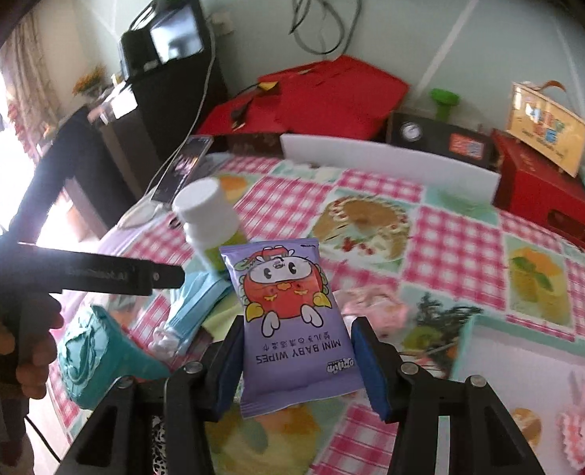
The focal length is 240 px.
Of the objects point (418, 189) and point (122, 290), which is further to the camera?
point (418, 189)

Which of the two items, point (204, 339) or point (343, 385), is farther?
point (204, 339)

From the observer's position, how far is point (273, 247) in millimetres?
133

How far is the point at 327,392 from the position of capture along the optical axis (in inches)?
3.76

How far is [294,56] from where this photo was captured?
1.930 ft

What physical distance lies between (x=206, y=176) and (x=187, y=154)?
65 mm

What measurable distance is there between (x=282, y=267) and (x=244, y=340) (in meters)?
0.04

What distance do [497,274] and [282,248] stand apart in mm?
243

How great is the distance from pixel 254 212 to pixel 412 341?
26.1 cm

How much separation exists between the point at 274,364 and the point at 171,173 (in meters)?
0.45

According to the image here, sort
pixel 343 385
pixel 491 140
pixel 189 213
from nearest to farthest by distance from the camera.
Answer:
pixel 343 385, pixel 189 213, pixel 491 140

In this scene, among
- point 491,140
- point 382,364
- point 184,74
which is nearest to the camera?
point 382,364

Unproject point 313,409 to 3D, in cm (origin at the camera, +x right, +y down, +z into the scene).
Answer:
(1.6, 13.2, 15.4)

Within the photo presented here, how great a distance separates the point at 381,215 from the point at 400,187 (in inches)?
2.83

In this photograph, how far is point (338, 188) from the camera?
0.34 metres

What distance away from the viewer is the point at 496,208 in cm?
26.7

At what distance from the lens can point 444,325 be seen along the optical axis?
180mm

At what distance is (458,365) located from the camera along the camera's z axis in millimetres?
133

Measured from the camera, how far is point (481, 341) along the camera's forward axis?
0.505 feet

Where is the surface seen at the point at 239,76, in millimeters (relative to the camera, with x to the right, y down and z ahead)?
(-189, -579, 721)

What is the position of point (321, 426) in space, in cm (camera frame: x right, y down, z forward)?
(2.1, 14.1, 14.2)

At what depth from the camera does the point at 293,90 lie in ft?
1.32

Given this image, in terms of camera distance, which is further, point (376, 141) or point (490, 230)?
point (376, 141)
